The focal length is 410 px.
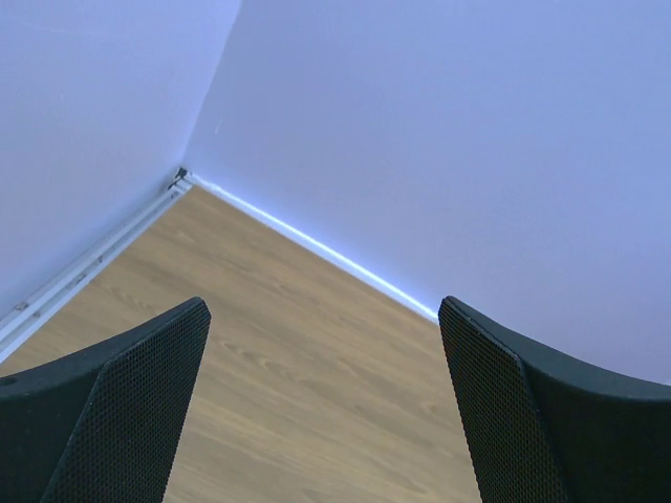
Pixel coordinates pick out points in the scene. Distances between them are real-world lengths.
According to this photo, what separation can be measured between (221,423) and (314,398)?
0.474 feet

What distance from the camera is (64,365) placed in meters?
0.086

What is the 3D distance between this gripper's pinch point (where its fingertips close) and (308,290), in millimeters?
609

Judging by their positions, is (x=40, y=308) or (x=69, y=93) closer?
(x=69, y=93)

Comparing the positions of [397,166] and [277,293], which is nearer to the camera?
[277,293]

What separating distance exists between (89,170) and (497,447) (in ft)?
1.826

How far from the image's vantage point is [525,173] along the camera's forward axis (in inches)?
29.13

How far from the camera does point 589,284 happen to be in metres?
0.850

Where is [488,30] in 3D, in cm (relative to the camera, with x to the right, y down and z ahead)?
(23.1, -35.0, 62.8)

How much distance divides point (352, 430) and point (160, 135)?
54.3 cm

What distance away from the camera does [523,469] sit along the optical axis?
0.083 m

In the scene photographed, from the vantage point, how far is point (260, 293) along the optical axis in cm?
68.4

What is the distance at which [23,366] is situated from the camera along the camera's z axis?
422mm

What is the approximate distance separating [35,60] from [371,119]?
504mm

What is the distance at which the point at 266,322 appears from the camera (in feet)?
2.117

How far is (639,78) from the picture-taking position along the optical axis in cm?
63.6

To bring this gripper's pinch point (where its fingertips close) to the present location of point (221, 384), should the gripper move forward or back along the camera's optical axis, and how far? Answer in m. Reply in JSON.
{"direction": "forward", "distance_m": 0.378}

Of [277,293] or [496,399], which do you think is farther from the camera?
[277,293]

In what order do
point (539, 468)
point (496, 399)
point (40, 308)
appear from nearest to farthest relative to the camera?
1. point (539, 468)
2. point (496, 399)
3. point (40, 308)

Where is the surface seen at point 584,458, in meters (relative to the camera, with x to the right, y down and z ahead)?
(0.038, 0.031, 0.063)

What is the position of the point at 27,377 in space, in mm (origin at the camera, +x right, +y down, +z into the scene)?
(-60, 23, 78)

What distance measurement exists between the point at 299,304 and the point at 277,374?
0.157 metres

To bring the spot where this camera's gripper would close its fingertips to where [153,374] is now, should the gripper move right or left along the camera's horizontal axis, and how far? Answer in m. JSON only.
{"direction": "left", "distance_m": 0.042}

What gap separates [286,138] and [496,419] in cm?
72.9

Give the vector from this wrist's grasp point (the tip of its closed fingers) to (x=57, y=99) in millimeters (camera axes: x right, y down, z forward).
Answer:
(-261, -166, 235)

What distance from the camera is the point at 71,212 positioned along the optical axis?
20.16 inches

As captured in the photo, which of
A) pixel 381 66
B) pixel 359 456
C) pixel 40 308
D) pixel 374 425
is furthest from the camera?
pixel 381 66
